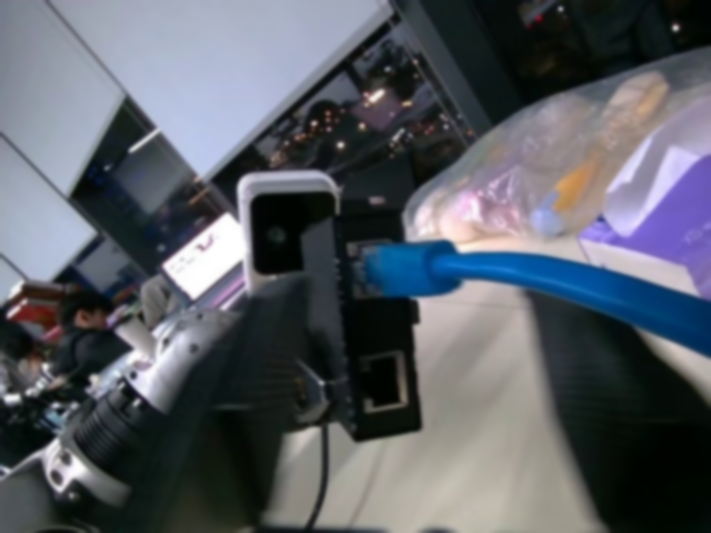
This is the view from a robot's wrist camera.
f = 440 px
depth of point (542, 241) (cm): 44.6
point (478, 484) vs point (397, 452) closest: point (478, 484)
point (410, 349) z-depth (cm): 12.9
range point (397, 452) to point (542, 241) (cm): 25.4
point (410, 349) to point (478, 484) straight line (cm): 20.5
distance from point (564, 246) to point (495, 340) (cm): 11.9
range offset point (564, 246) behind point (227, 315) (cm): 14.9
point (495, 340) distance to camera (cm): 38.1
